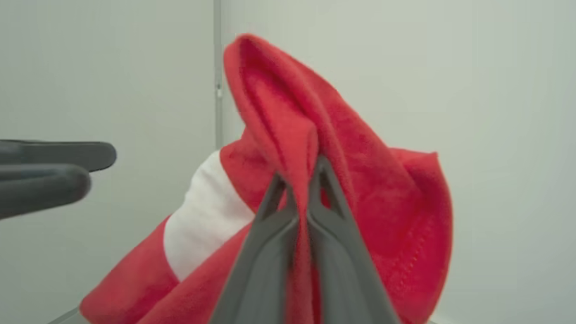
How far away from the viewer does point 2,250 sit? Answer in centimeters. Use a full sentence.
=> The camera is separated from point 2,250 by 52.0 centimeters.
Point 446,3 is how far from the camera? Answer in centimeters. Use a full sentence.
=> Measured from the camera, point 446,3 is 50.6 centimeters away.
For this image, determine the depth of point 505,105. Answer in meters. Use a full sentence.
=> Seen from the camera, point 505,105 lies at a depth of 0.503 meters.
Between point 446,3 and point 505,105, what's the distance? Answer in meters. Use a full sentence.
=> The real-world distance between point 446,3 and point 505,105 is approximately 0.176 meters.
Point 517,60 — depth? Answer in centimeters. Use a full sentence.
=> Point 517,60 has a depth from the camera of 47.7 centimeters.
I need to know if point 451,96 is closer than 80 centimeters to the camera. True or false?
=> True
